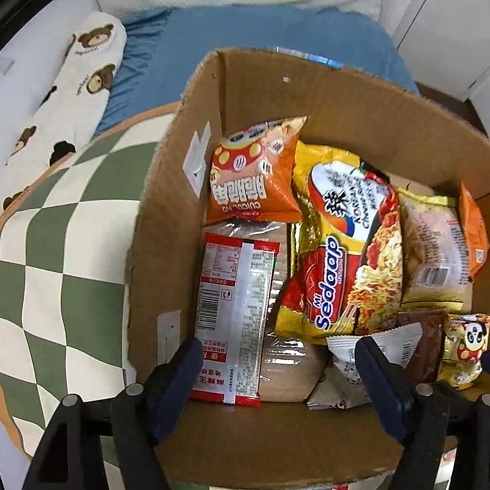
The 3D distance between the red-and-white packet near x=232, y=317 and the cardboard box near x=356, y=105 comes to 18.5 cm.
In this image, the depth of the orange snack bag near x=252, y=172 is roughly 14.9 cm.
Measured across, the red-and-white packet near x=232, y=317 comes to 5.2 cm.
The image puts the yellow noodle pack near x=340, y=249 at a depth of 16.8 cm.
